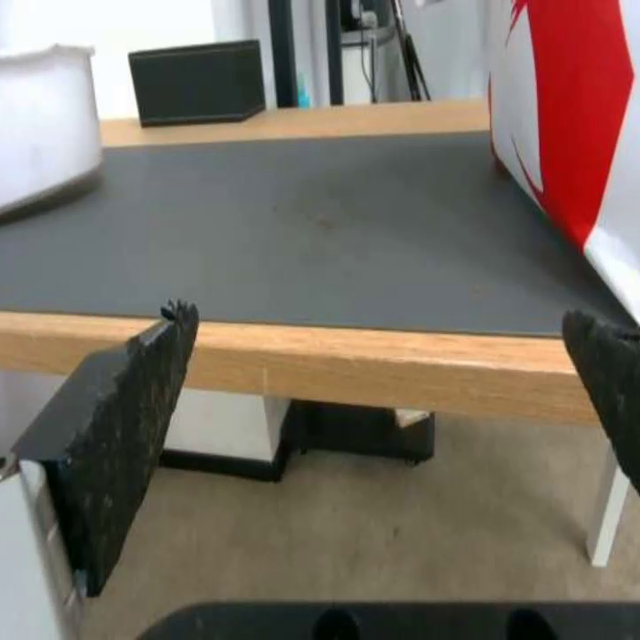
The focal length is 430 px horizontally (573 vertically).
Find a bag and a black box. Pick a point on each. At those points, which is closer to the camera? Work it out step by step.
Bag: at (629, 103), depth ~ 18.7 cm
Black box: at (208, 83), depth ~ 73.8 cm
Depths: 18.7 < 73.8
Closer to the camera: bag
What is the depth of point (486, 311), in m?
0.23
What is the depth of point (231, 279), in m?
0.29
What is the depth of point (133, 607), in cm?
105.7
